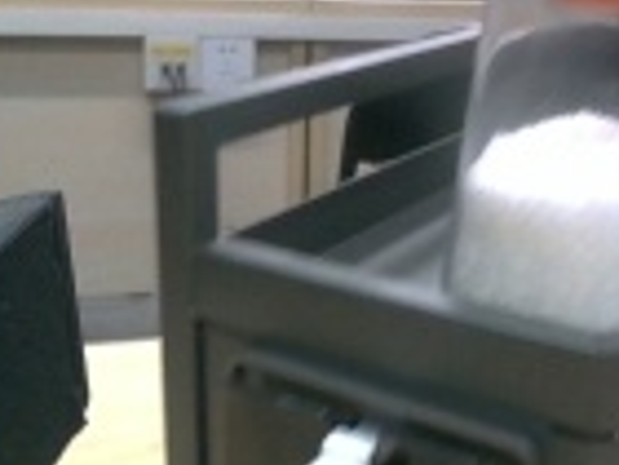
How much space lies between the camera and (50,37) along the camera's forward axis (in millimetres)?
1511

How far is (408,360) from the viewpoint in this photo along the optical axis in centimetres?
20.2

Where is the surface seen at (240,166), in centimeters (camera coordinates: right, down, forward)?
(-10.7, -11.1, 161.0)

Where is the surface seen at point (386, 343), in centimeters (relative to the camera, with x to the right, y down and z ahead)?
(1.7, 2.3, 20.4)

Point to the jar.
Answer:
(594, 73)

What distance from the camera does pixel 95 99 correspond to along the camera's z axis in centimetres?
155.0

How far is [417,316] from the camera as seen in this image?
198 mm

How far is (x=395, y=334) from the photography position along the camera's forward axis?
20.2 centimetres

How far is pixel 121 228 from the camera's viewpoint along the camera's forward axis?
5.321ft

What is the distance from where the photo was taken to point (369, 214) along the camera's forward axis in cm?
33.4

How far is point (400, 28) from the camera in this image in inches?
62.47
